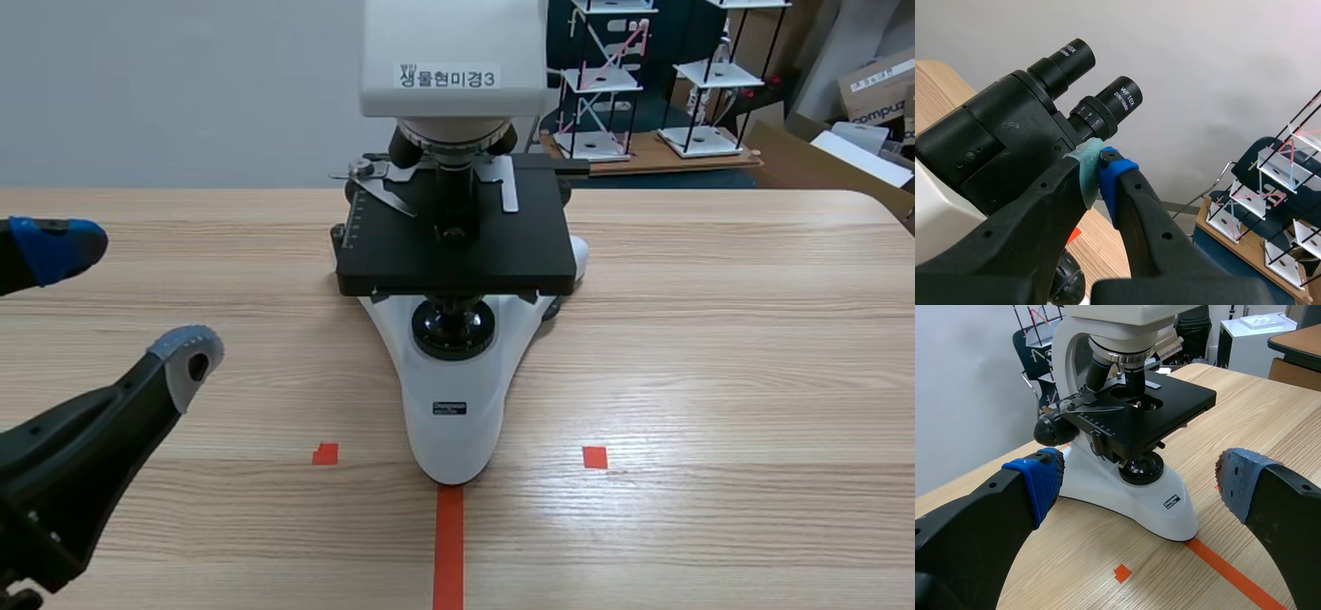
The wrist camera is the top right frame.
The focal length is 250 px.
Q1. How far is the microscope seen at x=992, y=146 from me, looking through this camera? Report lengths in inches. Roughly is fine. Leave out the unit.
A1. 6

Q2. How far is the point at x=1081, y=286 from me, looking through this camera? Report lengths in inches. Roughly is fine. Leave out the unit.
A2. 11

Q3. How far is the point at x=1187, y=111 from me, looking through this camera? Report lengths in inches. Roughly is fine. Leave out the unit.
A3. 46

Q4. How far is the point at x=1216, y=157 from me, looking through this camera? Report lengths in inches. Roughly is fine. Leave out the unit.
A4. 52

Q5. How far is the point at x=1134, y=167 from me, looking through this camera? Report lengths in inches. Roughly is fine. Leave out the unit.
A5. 4

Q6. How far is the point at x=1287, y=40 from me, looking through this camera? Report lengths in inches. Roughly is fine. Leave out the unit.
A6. 37

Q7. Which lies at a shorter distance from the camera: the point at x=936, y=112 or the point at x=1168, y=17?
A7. point at x=936, y=112

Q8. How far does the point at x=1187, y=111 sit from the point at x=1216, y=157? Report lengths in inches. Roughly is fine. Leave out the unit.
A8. 13

